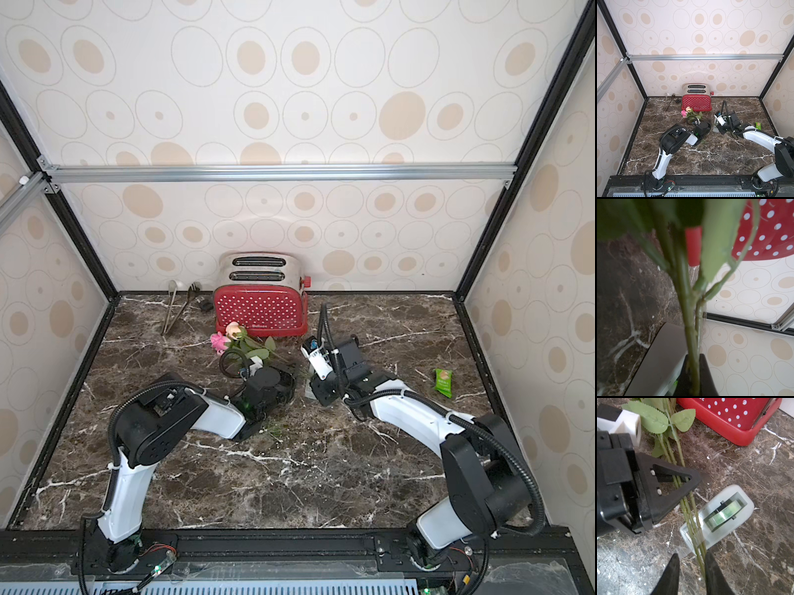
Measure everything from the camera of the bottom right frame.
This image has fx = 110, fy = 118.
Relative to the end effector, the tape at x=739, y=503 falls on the right.
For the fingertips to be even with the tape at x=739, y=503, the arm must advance 8.0 cm.
